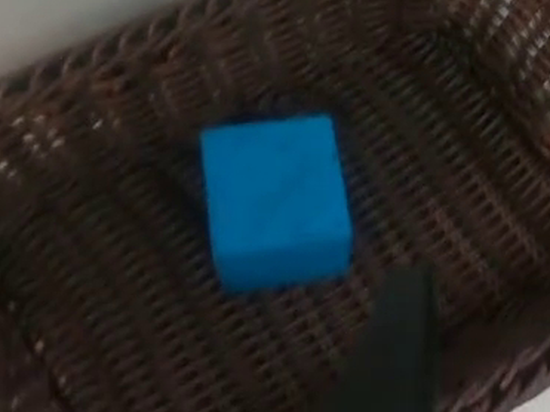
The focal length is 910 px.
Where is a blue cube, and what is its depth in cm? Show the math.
Pixel: (276, 196)
Opposite edges: (210, 211), (345, 194)
Apparent span = sqrt((345 - 210)^2 + (211 - 194)^2) = 136 px
Real span: about 4.8 cm
Distance from the camera = focal length * real span / apparent span = 910 * 4.8 / 136 = 32.1 cm
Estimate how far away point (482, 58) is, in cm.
41.7
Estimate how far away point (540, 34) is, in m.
0.392
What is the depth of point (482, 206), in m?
0.394
